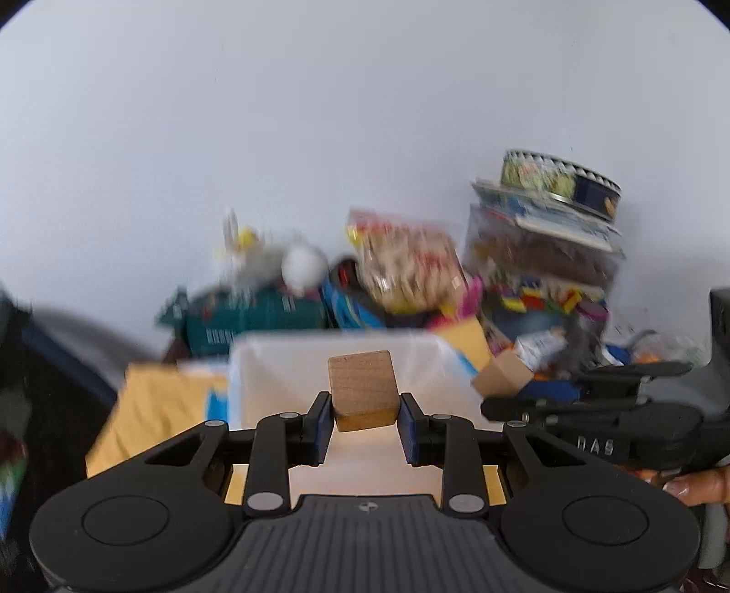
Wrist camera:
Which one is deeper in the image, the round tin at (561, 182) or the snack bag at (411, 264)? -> the snack bag
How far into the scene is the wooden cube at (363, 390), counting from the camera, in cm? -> 14.3 centimetres
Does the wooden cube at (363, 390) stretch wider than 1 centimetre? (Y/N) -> Y
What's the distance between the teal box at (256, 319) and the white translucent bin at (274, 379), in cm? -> 22.0 centimetres
